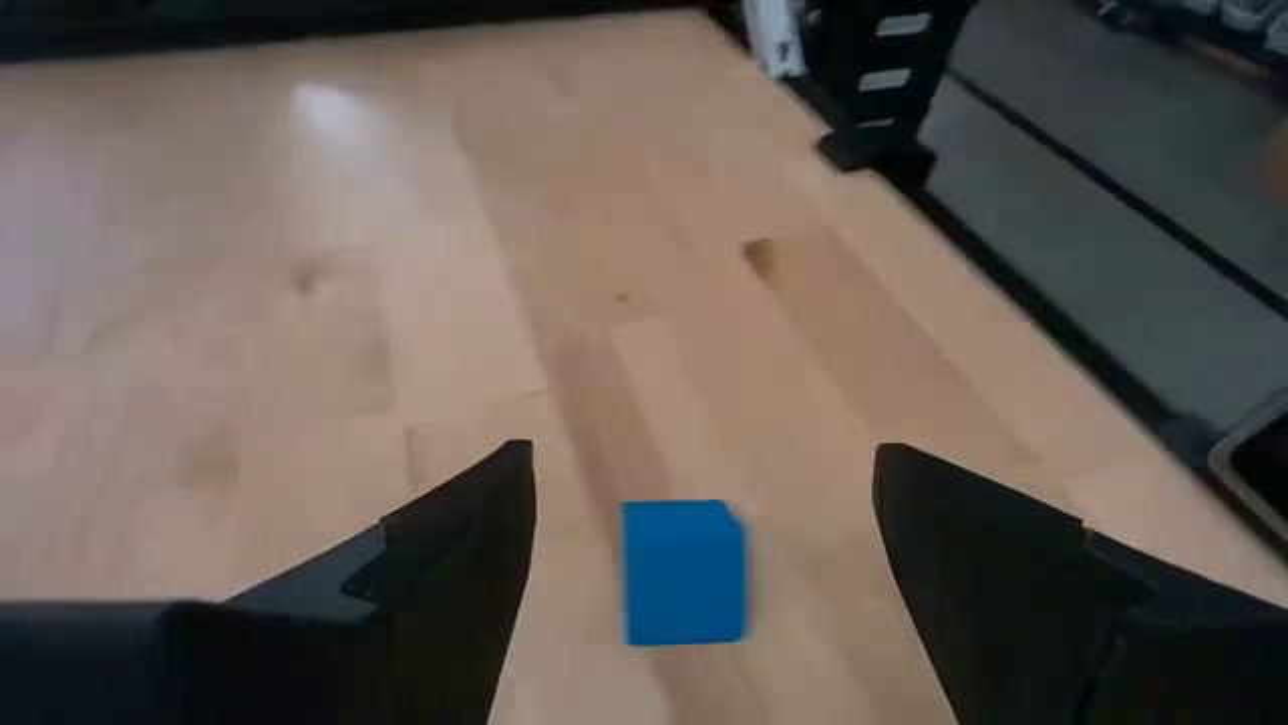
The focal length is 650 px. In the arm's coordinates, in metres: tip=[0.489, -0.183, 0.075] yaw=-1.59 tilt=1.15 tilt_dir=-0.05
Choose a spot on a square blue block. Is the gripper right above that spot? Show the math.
Square blue block: pixel (681, 534)
Going straight down, the gripper lands at: (674, 661)
Error right in the image: about 0.002 m
Error up in the image: about 0.025 m
Image right, in the arm's axes = (cos(yaw), sin(yaw)) = (cos(-1.59), sin(-1.59)) = (-0.019, -1.000)
Image up, in the arm's axes = (-sin(yaw), cos(yaw)) = (1.000, -0.019)
Move = error right * image right + error up * image up = 0.002 * (-0.019, -1.000) + 0.025 * (1.000, -0.019) = (0.025, -0.002) m
New position = tip + move = (0.489, -0.183) + (0.025, -0.002) = (0.514, -0.185) m
Distance to move = sqrt(0.025^2 + (-0.002)^2) = 0.025 m
Lined up (within 0.02 m)? 0.025 >= 0.02, so no
